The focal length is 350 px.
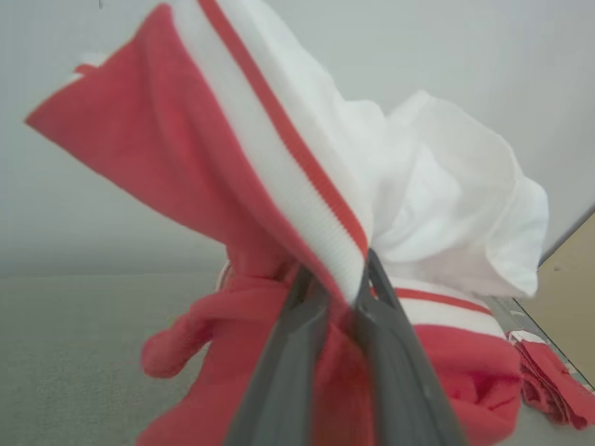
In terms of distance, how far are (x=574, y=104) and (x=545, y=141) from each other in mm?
90

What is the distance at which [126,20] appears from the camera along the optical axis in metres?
0.385

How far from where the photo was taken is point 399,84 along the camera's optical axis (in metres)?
0.557

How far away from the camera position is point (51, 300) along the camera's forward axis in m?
0.352

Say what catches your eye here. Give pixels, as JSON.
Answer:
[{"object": "garment", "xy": [298, 189]}]

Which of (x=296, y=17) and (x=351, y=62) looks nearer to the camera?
(x=296, y=17)

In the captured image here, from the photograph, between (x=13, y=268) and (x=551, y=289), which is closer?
(x=13, y=268)

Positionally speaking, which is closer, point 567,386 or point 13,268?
point 567,386

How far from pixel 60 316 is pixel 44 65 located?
0.853 ft

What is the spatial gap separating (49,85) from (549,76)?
813 mm

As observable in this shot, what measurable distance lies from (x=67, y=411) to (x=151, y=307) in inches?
5.05

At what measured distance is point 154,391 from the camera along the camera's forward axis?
30.7cm

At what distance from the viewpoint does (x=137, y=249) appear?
56.1cm

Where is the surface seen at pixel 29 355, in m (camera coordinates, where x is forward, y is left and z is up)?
(0.299, 0.229, -0.113)

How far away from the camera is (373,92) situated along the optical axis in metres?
0.547

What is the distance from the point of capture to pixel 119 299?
14.92 inches

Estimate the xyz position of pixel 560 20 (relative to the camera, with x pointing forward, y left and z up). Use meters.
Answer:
(0.565, -0.456, 0.355)

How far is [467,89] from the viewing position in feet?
2.002
